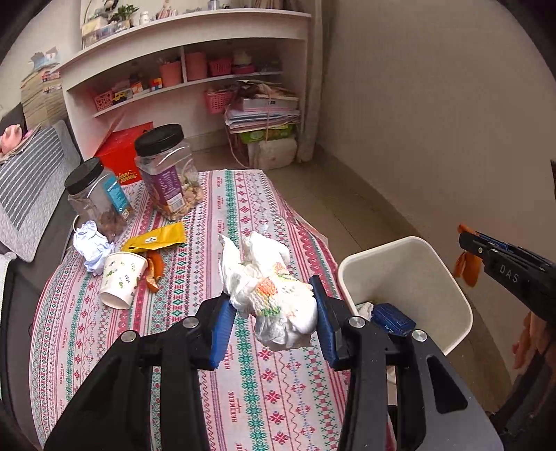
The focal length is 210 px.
- viewer distance to the spot at (239, 166): 40.1 inches
- distant one of the spot at (272, 179), the spot at (255, 94): the spot at (272, 179)
- the spot at (328, 193) depth (from camera): 34.8 inches
- the spot at (127, 192)/the spot at (332, 69) farther from lens: the spot at (332, 69)
